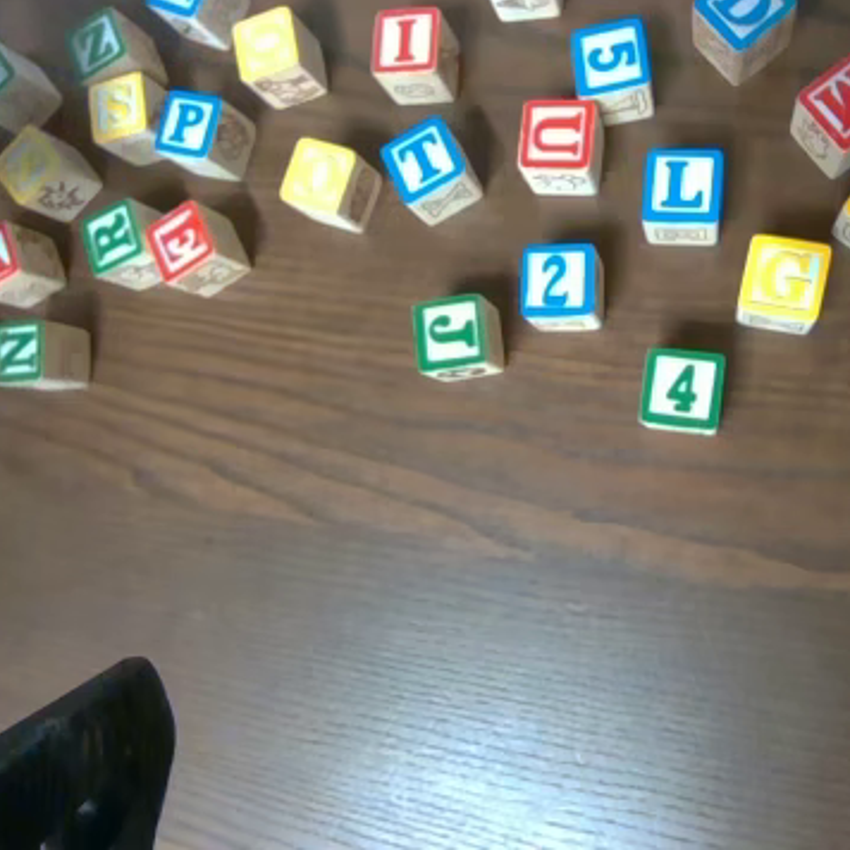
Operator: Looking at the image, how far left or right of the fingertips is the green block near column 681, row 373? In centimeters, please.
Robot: right: 5.6 cm
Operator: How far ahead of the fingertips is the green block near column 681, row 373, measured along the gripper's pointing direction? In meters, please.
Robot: 0.210 m
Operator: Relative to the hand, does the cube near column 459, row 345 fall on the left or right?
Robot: left
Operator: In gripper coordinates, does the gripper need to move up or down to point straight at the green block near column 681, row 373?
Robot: down
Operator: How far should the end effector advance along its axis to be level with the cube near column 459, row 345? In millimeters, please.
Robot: 233 mm
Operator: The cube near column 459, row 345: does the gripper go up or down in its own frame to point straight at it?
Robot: down
